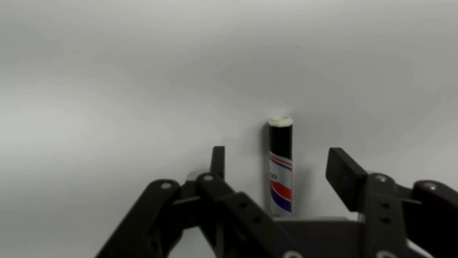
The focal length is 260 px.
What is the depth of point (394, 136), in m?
0.179
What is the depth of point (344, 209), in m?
0.198
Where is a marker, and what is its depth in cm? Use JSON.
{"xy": [280, 122], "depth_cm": 17.2}
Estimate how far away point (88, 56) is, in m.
0.171
